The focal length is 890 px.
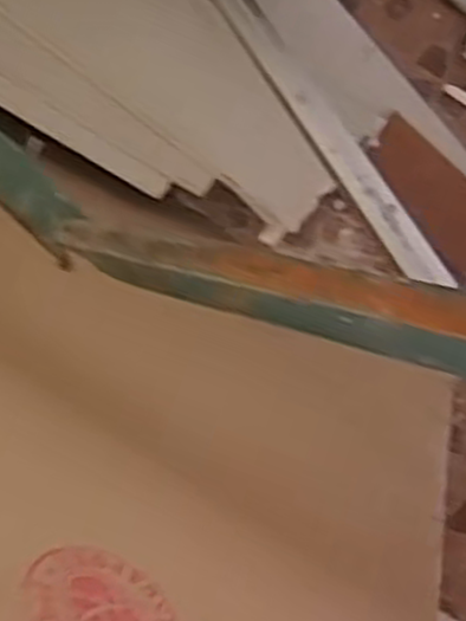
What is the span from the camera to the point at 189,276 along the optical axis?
0.56 meters

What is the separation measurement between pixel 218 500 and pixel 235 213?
0.52 m

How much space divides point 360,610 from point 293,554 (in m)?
0.05

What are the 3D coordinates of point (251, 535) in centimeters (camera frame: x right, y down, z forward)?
(1.2, 14.5, 59.5)

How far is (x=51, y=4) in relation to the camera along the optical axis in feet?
3.29

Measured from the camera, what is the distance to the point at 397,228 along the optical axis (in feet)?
2.52

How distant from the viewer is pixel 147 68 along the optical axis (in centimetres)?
100.1

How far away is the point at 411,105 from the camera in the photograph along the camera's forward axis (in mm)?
1067

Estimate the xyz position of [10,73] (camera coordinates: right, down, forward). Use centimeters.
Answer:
(-24.1, -25.7, 95.2)

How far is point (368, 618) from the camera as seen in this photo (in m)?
0.58

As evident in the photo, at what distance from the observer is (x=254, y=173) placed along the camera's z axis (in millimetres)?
1000

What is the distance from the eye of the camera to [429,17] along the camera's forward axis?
3.592 ft

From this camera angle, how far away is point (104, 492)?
0.56 m

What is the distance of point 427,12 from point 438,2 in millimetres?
20

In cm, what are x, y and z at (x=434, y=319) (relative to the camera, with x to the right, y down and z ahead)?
(12.1, 0.5, 53.5)
